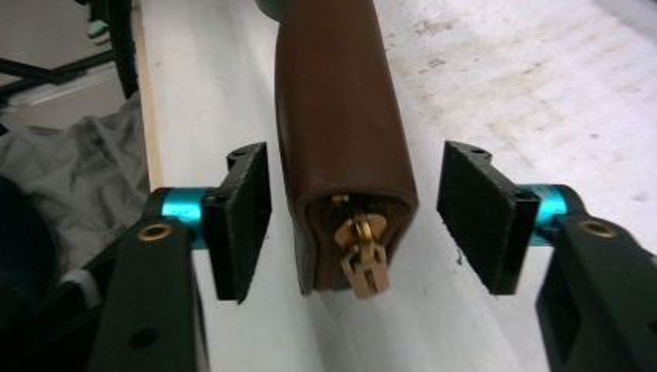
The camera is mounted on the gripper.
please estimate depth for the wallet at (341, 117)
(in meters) 0.099
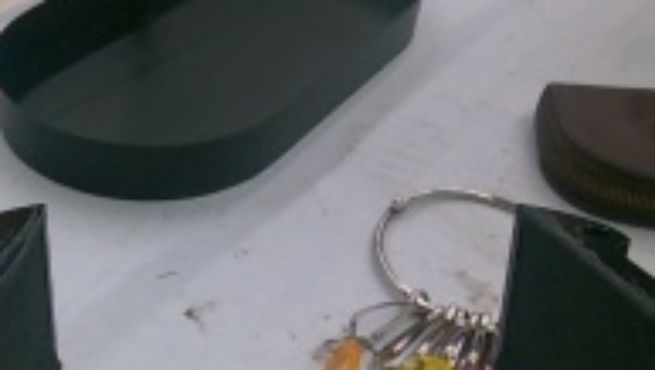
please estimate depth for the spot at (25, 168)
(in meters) 0.324
